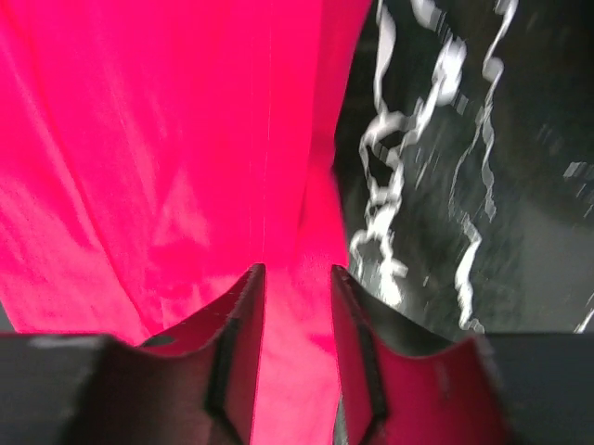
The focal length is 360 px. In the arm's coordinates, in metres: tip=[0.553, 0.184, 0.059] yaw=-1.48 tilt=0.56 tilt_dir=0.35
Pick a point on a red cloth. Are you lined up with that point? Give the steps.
Red cloth: at (168, 125)
Spot straight below the gripper: (308, 242)
Offset right in the picture: about -0.067 m
Offset up in the picture: about 0.056 m
Picture right, in the arm's axes = (cos(yaw), sin(yaw)) = (cos(-1.48), sin(-1.48)) = (0.091, -0.996)
Picture up, in the arm's axes = (-sin(yaw), cos(yaw)) = (0.996, 0.091)
Move = offset right * picture right + offset up * picture up = -0.067 * (0.091, -0.996) + 0.056 * (0.996, 0.091) = (0.050, 0.072) m
Target = tip + move = (0.553, 0.184) + (0.050, 0.072) = (0.603, 0.256) m
Distance to move = sqrt(0.050^2 + 0.072^2) = 0.088 m
Lined up (within 0.02 m)? 0.088 >= 0.02, so no
